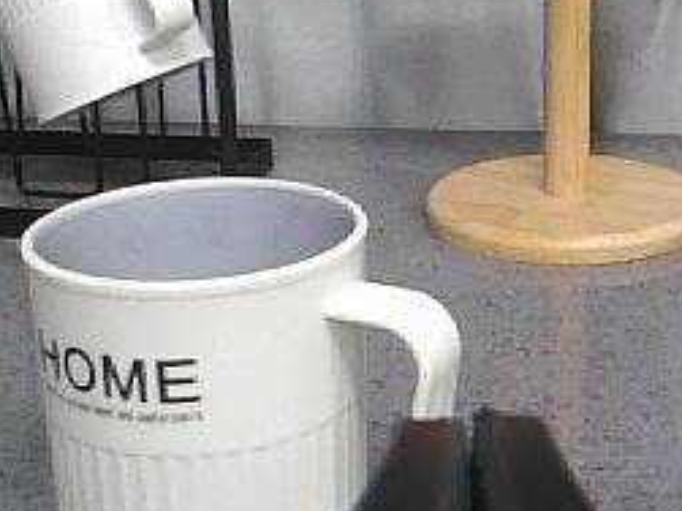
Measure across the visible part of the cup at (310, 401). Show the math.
Actual size: about 9.7 cm
Edge pixels: (49, 439), (458, 380)
Apparent size = sqrt((458 - 49)^2 + (439 - 380)^2) = 413 px
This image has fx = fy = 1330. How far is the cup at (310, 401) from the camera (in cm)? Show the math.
Distance = focal length * actual size / apparent size = 1330 * 9.7 / 413 = 31.2 cm
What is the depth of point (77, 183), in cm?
64.7
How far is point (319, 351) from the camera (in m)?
0.309
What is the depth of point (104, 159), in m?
0.687
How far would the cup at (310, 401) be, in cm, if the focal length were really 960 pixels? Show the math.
Distance = focal length * actual size / apparent size = 960 * 9.7 / 413 = 22.5 cm
